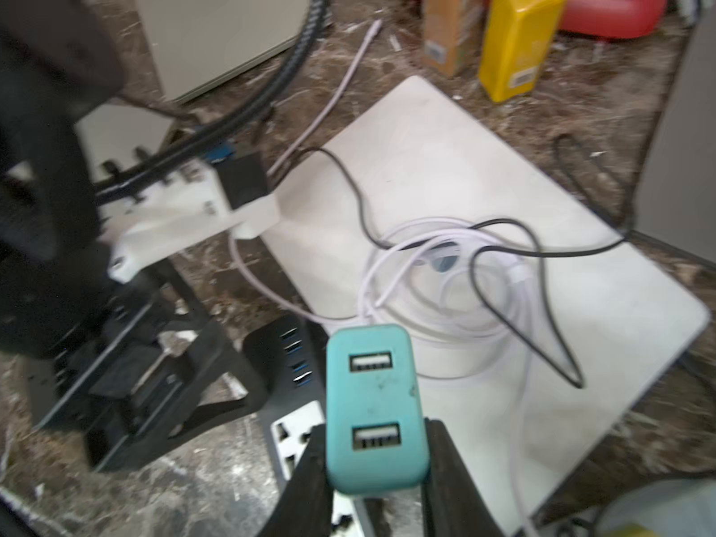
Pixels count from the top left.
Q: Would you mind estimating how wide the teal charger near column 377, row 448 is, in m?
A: about 0.023 metres
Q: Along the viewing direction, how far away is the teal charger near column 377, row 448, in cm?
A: about 7.0 centimetres
